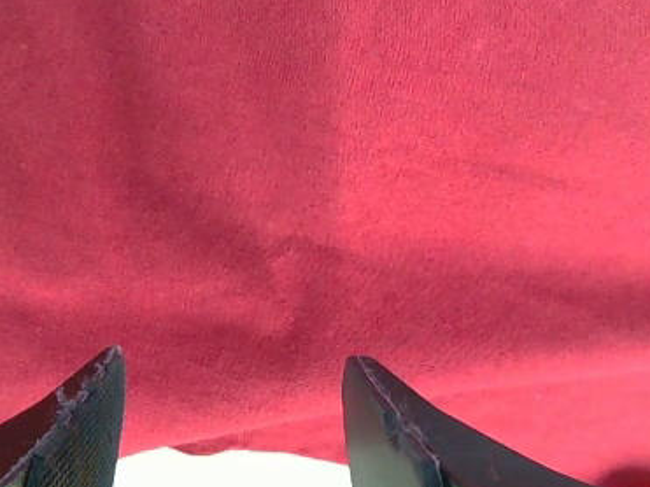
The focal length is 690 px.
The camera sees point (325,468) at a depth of 23.0 centimetres.
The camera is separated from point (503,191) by 18.4 centimetres.
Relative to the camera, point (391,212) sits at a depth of 18.0 centimetres.
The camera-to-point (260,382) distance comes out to 18.0 centimetres.
